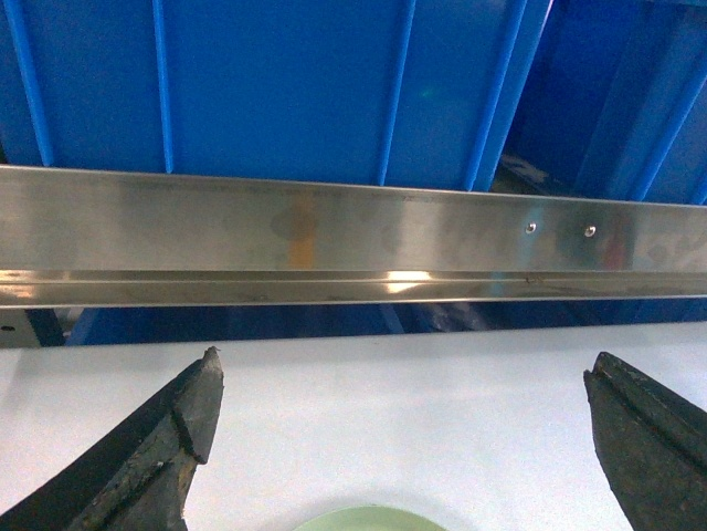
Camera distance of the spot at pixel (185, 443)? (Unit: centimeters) 8.3 cm
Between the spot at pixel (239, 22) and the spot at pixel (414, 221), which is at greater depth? The spot at pixel (414, 221)
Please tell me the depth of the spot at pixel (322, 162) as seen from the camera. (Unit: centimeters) 29.1 cm
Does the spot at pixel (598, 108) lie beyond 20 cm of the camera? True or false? True
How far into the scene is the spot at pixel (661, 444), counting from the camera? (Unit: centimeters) 8.1 cm
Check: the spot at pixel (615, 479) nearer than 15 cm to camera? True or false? True
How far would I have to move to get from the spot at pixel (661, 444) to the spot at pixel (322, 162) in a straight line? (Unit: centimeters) 24.8 cm
